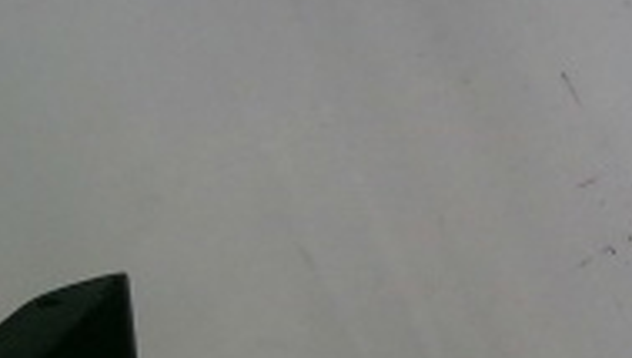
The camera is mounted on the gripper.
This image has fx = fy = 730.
> In this picture, how far from the camera is the point at (x=392, y=92)?
A. 161mm
B. 294mm
B.
> How far is the point at (x=148, y=65) located from the point at (x=392, y=92)?
A. 98mm
B. 374mm
C. 50mm
D. 191mm
A.
> i need the depth for the point at (x=322, y=152)
A. 204mm
B. 103mm
C. 288mm
D. 145mm
C.
> Is the point at (x=322, y=292) less than 500mm away from where the picture was taken?
A. No
B. Yes
B.
